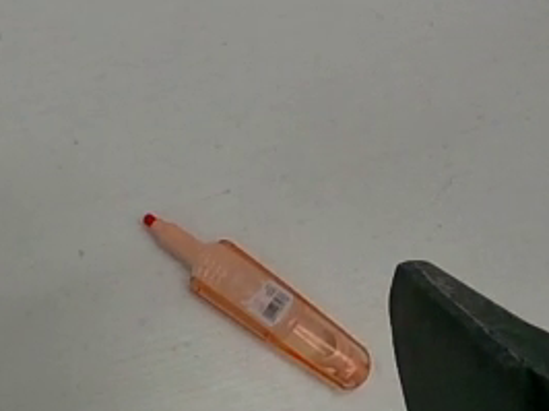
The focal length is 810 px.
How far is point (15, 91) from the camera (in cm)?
38.6
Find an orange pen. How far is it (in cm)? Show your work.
Position in the image: (232, 279)
Edge pixels: (145, 218), (366, 377)
Size in the image = sqrt((366 - 145)^2 + (377 - 218)^2) = 272 px
Real size: about 11.6 cm
Distance from the camera = focal length * real size / size in the image = 810 * 11.6 / 272 = 34.5 cm
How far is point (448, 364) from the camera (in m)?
0.116
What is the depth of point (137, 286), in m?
0.355
